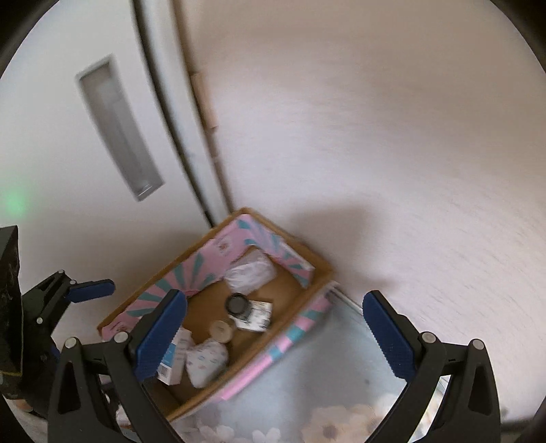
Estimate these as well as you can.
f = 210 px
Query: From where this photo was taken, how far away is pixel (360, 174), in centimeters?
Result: 17.0 cm.
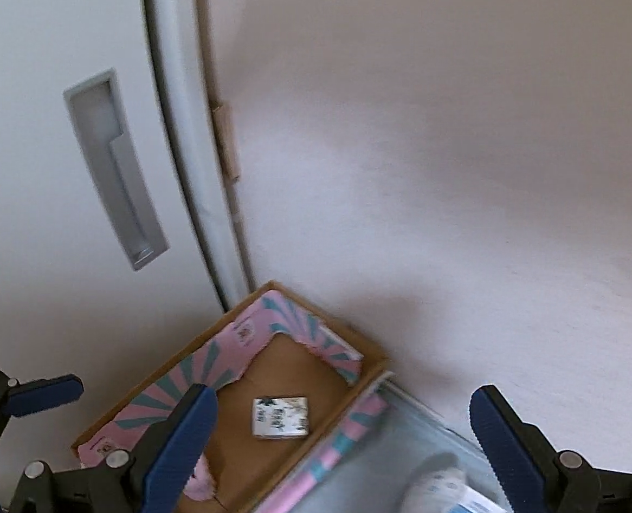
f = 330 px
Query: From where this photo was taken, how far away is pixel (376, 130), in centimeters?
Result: 21.3 cm.
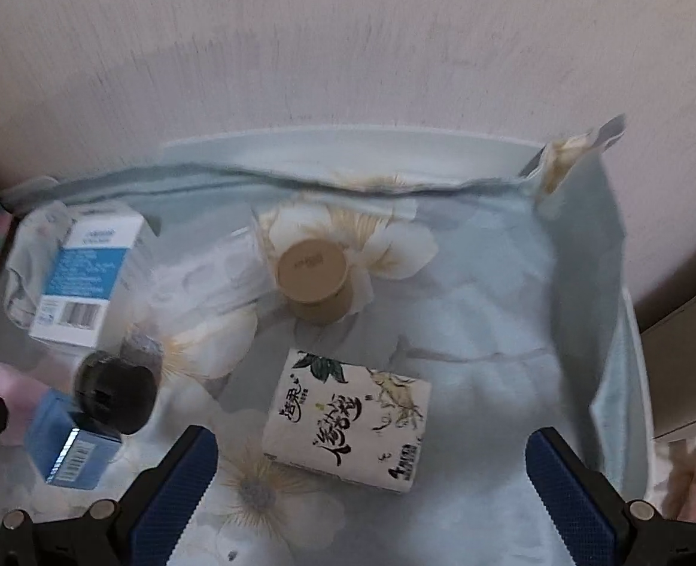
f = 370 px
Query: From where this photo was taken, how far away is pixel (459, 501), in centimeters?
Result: 12.8 cm.
